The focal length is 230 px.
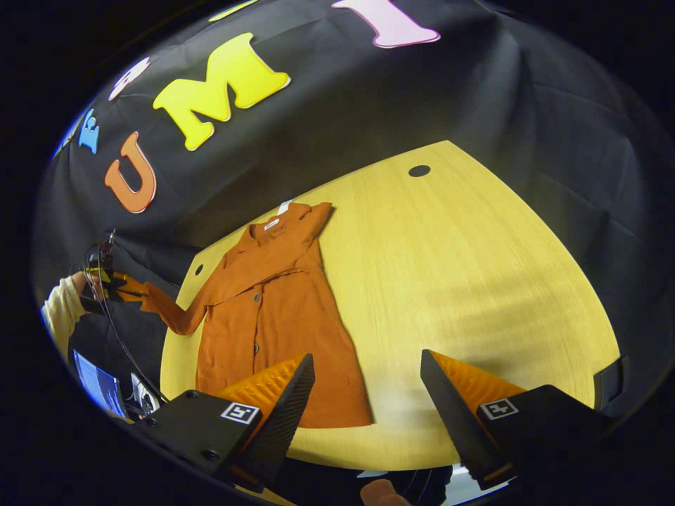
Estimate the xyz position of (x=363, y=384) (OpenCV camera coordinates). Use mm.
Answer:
(27, 189, 242)

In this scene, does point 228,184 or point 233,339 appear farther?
point 228,184

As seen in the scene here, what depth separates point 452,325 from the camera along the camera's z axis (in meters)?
0.24

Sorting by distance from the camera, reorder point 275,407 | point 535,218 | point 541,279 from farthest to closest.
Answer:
1. point 535,218
2. point 541,279
3. point 275,407

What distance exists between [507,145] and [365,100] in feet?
1.47

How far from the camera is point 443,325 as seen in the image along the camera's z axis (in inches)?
9.71

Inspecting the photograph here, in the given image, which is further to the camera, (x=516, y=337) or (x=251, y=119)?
(x=251, y=119)

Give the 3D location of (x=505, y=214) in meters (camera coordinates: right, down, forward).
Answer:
(0.276, -0.076, 0.297)

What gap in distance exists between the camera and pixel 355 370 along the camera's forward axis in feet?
0.85

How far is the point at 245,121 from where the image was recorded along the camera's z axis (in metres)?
0.44

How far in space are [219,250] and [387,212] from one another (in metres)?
0.66

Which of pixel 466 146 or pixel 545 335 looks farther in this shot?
pixel 466 146

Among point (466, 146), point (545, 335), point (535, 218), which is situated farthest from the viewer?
point (466, 146)

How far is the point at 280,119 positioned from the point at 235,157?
0.17 metres

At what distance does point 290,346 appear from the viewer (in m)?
0.33

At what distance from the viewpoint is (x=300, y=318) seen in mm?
359

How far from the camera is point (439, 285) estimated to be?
0.942ft

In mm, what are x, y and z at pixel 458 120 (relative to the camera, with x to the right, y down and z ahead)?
(318, -427, 462)

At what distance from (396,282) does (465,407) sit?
0.878ft

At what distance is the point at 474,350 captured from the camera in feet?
0.67

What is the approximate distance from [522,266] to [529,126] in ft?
1.82

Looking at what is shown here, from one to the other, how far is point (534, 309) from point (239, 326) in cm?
51.4

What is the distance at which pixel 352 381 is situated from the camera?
24.9 cm
